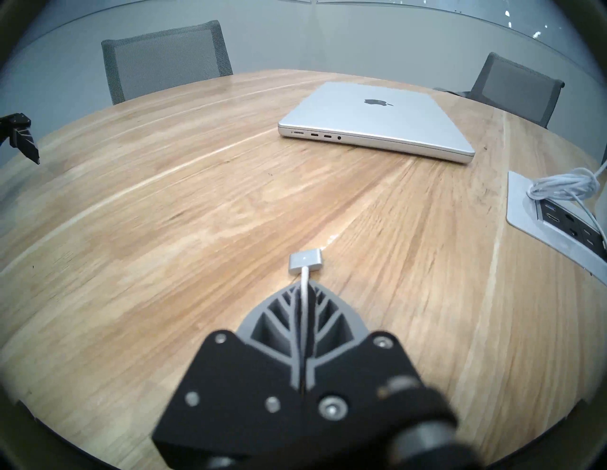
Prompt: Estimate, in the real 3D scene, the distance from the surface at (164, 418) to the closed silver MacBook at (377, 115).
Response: About 345 mm.

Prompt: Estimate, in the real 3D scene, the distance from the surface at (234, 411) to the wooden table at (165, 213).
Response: About 154 mm.

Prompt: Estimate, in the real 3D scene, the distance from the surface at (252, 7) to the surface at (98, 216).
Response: About 2381 mm.

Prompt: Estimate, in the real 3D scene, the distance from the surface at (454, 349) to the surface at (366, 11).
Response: About 2777 mm.

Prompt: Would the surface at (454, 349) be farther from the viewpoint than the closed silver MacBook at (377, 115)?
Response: No.

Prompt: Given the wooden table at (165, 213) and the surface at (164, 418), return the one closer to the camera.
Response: The surface at (164, 418).

